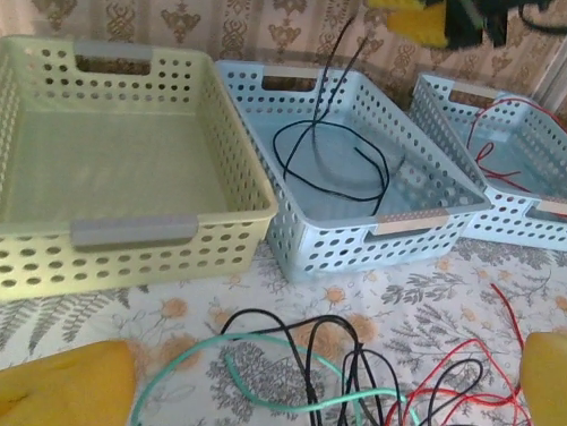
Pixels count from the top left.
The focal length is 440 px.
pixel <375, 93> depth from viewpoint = 570 mm
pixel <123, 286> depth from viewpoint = 357 mm
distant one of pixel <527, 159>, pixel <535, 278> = pixel <527, 159>
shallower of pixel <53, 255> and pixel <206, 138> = pixel <53, 255>
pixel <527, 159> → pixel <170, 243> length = 588 mm
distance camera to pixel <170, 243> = 333 mm
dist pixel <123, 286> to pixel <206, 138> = 223 mm
